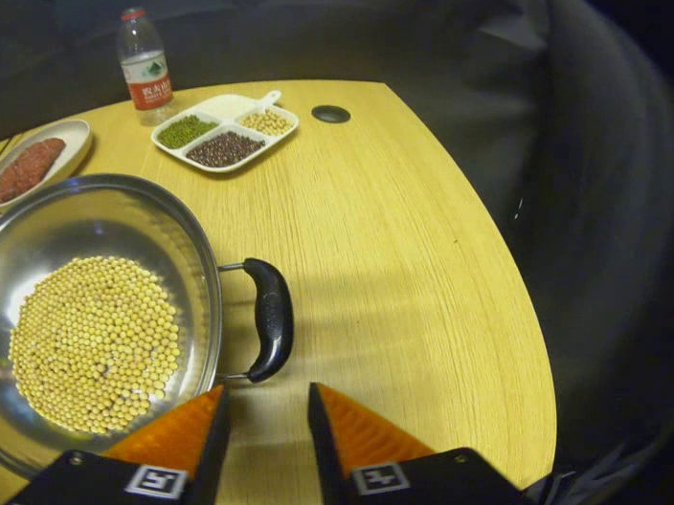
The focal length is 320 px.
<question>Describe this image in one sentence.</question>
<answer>A gripper's orange and black fingers reach over a light wooden table holding a metal pan of yellow beans, a divided dish of beans and other small foods, a labelled bottle and a plate with something reddish that looks like meat.</answer>
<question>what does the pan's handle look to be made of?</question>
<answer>black plastic, with metal ends</answer>
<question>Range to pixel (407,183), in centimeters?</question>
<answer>32.7</answer>
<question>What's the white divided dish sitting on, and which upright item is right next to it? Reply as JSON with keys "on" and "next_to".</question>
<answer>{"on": "wooden table", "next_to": "plastic bottle with a red and white label"}</answer>
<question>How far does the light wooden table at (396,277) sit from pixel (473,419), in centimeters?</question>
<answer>14.9</answer>
